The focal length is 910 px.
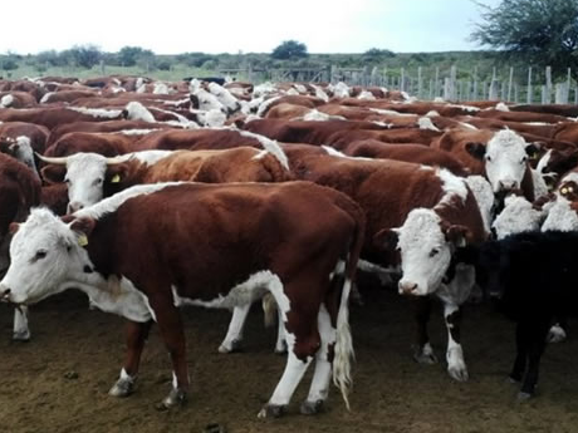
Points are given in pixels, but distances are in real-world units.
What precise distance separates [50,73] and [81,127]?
46.7 m

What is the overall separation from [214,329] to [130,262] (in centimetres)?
210

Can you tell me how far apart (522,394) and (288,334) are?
5.72 feet

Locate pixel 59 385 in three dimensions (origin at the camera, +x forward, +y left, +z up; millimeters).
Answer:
(6552, 1673, -1241)

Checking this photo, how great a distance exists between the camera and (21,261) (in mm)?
5931

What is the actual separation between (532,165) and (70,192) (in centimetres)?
550

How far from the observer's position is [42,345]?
7.53 m

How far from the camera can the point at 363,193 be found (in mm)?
7784

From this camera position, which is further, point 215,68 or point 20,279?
point 215,68

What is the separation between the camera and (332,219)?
5.91m

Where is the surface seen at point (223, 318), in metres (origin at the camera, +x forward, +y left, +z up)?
(8.37, 0.61, -0.94)

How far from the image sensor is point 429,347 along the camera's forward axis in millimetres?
7153

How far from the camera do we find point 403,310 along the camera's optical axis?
28.2 feet

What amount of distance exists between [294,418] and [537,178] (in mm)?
5728

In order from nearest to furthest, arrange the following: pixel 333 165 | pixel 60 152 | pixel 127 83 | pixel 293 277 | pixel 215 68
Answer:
pixel 293 277 → pixel 333 165 → pixel 60 152 → pixel 127 83 → pixel 215 68

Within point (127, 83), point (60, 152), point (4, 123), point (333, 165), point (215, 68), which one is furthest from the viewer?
point (215, 68)

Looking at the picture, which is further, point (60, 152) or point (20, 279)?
point (60, 152)

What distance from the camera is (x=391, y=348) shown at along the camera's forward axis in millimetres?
7517

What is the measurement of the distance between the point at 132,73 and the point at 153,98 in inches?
1538

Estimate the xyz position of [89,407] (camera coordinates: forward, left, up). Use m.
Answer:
(6.16, 1.36, -1.31)

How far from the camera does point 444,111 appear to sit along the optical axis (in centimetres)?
1706

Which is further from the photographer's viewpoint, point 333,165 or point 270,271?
point 333,165

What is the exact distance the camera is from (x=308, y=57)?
79.6 meters
